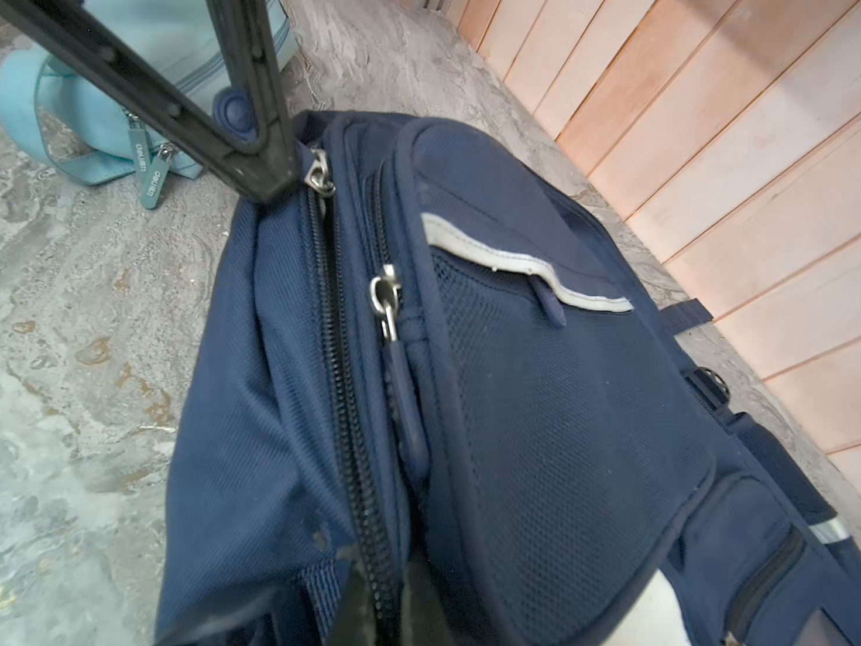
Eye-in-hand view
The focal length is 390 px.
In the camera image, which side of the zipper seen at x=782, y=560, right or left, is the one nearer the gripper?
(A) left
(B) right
A
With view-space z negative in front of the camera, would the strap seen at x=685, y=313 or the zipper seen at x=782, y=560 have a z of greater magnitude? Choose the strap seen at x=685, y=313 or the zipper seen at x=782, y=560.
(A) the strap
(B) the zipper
A
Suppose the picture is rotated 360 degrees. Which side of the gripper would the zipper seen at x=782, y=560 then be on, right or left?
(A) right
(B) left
A
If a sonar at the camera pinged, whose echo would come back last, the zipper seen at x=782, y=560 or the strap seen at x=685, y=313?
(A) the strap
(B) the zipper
A
